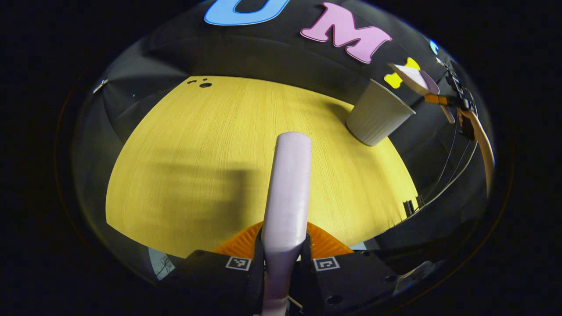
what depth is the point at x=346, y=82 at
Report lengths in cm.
roughly 53.6 centimetres
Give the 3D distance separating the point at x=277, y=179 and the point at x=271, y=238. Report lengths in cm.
roughly 5.5 centimetres
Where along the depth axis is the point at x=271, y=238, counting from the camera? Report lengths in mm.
roughly 93 millimetres
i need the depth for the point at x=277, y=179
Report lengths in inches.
roughly 4.6 inches
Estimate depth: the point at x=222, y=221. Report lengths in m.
roughly 0.199 metres
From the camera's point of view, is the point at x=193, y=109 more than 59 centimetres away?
no
